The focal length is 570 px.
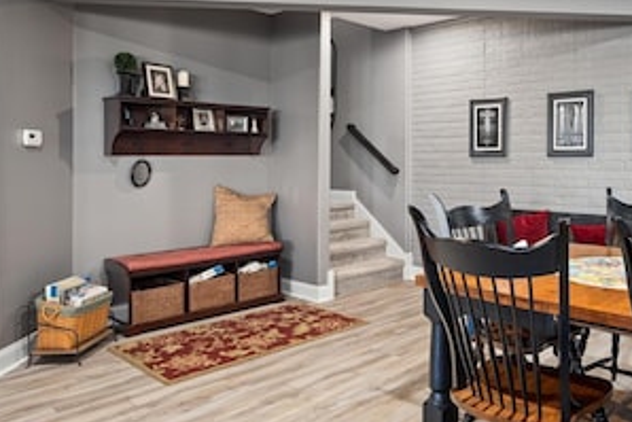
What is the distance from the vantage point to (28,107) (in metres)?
4.00

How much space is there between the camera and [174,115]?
188 inches

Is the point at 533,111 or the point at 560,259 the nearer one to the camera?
the point at 560,259

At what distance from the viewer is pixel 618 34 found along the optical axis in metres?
4.14

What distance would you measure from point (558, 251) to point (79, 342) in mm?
3250

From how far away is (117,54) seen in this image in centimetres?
455

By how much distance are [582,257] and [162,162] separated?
11.6 feet

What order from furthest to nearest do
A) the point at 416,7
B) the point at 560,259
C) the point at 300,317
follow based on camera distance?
the point at 300,317, the point at 416,7, the point at 560,259

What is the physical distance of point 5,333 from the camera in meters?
3.91

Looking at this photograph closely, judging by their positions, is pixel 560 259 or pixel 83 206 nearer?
pixel 560 259

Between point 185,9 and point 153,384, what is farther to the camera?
point 185,9

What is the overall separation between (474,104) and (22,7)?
11.6 feet

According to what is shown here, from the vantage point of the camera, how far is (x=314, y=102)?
500cm

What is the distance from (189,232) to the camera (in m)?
5.16

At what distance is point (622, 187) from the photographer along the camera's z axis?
4175 millimetres

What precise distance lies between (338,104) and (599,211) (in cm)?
320

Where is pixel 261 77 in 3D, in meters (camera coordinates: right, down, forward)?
(-0.45, -1.25, 5.43)

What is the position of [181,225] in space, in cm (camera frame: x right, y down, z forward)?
(-105, 10, 512)

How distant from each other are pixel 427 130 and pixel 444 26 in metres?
1.05

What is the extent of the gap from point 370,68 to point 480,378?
15.6ft

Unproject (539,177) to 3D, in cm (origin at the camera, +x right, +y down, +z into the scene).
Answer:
(199, -30, 479)

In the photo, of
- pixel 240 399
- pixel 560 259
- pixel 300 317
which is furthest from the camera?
pixel 300 317

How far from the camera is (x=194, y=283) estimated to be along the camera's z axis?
4.59 metres
